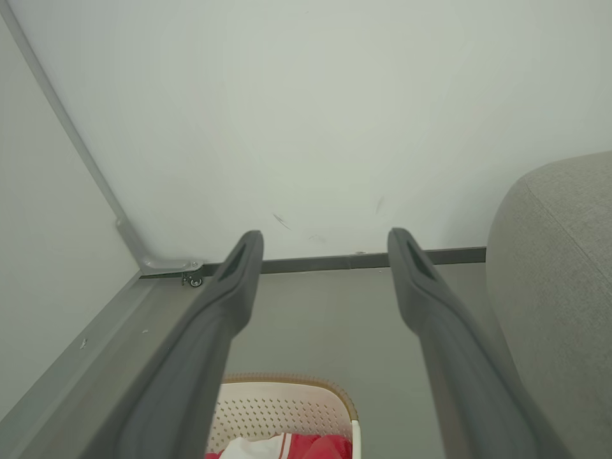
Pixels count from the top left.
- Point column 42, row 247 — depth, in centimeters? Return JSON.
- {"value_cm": 74.5}
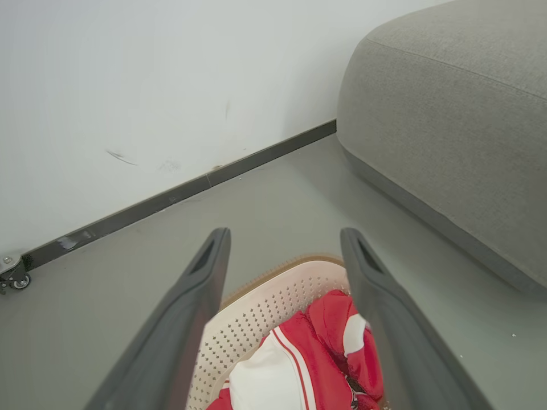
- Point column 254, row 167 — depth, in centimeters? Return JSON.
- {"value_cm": 83.6}
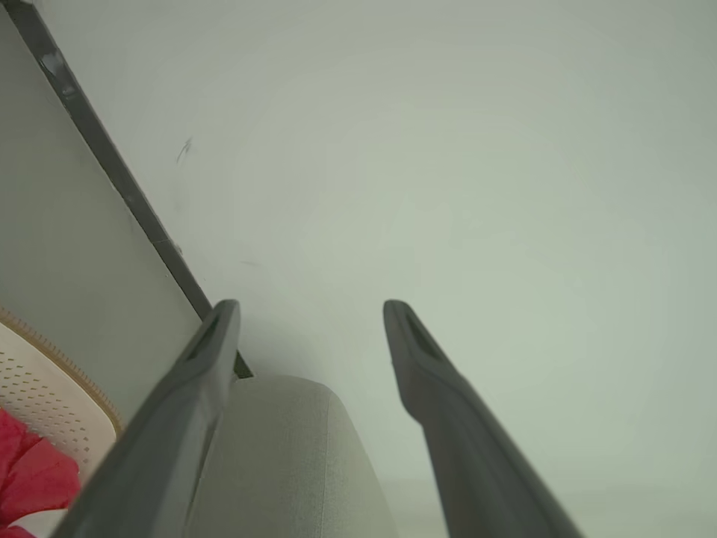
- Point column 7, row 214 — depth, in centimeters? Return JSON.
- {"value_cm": 46.5}
